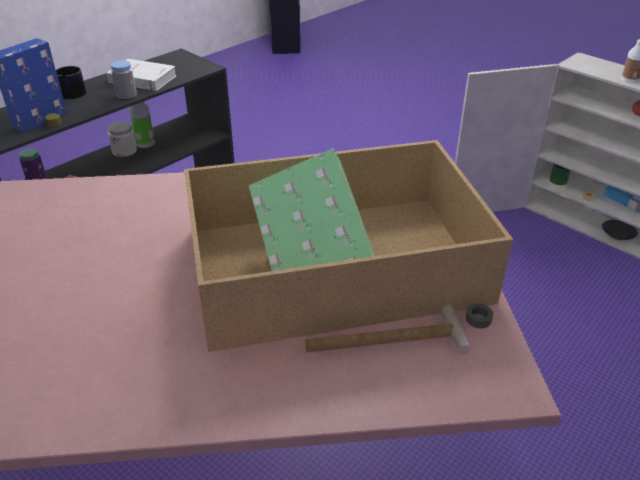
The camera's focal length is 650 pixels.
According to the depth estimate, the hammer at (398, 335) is 1.25 metres from the camera.
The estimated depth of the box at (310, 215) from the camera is 1.33 metres.
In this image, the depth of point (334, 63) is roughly 4.31 metres.
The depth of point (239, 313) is 1.20 metres.
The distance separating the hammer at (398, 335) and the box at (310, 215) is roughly 0.30 metres.
